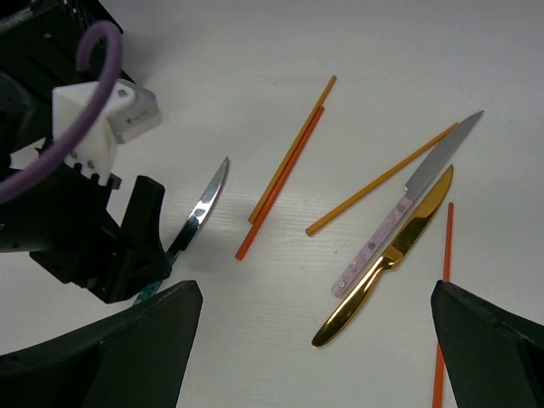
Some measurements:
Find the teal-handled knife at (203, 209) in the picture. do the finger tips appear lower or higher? lower
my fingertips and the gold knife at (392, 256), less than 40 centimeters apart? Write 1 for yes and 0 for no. 1
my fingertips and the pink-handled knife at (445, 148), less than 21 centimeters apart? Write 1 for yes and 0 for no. 0
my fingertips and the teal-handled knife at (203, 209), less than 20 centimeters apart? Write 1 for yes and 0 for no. 0
